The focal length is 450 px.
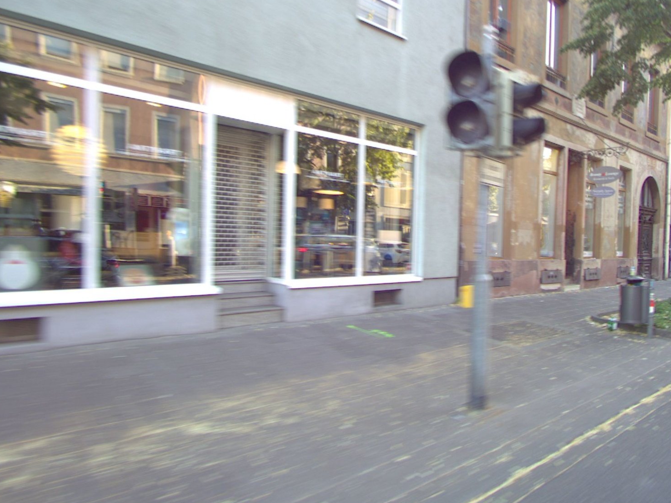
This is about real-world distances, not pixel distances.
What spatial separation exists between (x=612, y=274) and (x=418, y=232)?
8928 millimetres

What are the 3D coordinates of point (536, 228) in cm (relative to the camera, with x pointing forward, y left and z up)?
(1097, -501, 54)

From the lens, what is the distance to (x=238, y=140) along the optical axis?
6845 mm

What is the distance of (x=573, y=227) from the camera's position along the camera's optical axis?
41.8ft

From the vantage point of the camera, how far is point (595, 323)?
24.8 ft

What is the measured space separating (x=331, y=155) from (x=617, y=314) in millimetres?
7293

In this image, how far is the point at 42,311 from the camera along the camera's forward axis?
484cm

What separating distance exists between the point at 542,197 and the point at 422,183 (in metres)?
4.49

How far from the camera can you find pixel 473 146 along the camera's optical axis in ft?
12.4

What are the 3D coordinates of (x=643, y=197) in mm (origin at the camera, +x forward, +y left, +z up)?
(15966, -11297, 1909)

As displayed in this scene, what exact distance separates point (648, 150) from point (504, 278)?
9.80m

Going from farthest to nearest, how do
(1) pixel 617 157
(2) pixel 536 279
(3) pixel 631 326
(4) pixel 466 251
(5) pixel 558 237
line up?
(1) pixel 617 157 > (5) pixel 558 237 > (2) pixel 536 279 > (4) pixel 466 251 > (3) pixel 631 326

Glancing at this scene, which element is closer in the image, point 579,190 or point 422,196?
point 422,196

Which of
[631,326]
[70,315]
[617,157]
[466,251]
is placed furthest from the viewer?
[617,157]

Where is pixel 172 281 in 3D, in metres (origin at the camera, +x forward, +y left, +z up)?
(6.01, 2.11, -0.38)

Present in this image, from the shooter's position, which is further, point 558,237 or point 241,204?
point 558,237

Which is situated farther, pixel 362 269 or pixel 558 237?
pixel 558 237

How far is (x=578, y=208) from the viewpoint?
12670 mm

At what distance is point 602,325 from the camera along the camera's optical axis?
24.5 feet

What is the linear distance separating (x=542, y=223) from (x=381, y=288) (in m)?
5.72

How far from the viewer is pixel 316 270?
9.01 m

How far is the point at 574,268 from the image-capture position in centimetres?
1273

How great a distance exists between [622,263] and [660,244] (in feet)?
13.4
